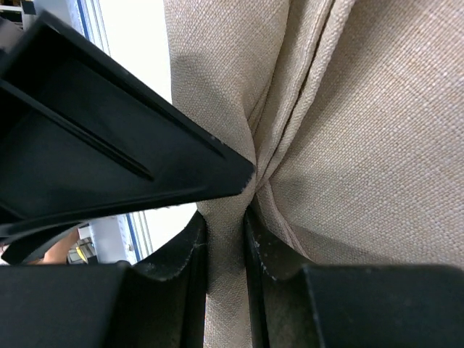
- the cloth at [337, 94] left/right from fingers: right by 0.04 meters
- depth to the cloth at [337, 94]: 0.10 meters
